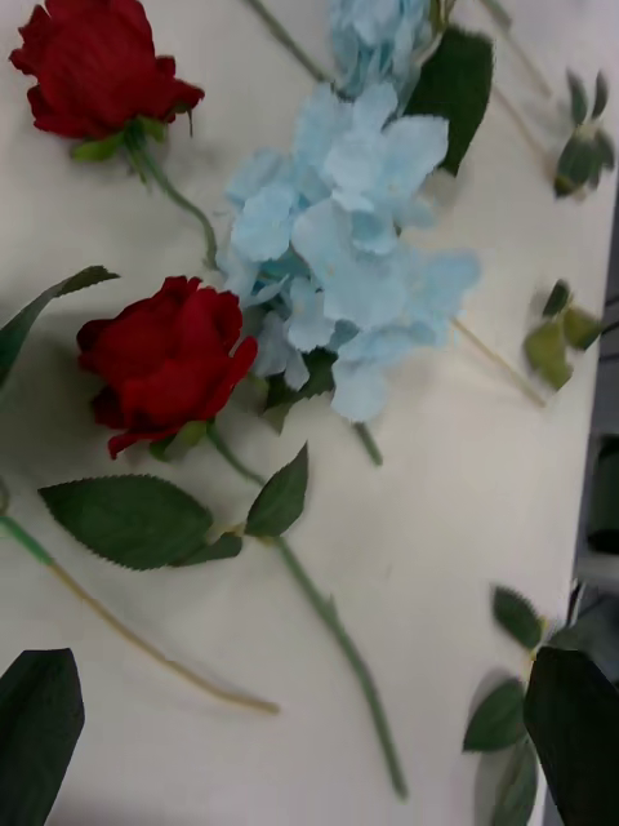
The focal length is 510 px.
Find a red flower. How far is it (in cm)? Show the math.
Pixel: (160, 365)
Opposite edges: (107, 383), (240, 326)
Apparent span = √((240 − 107)² + (383 − 326)²) = 145 px
Physical span ≈ 6.6 cm
Distance = focal length × physical span / apparent span = 510 × 6.6 / 145 = 23.2 cm
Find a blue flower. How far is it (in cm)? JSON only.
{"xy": [366, 44], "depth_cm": 32.5}
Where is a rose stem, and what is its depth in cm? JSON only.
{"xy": [97, 607], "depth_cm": 24.4}
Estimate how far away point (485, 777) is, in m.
0.31
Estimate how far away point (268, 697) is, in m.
0.27
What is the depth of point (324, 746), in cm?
27.3
